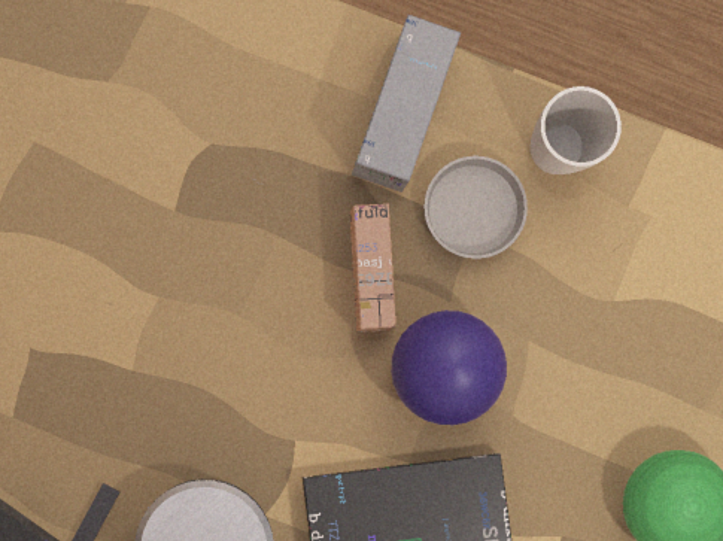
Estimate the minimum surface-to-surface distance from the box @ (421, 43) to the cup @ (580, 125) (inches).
2.4

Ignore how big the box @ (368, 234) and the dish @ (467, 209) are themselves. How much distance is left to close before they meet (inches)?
0.9

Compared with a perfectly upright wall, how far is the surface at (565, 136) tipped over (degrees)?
89

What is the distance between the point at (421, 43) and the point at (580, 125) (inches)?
4.6

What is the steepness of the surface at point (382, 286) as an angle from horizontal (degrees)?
0

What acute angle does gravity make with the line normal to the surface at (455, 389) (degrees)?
24

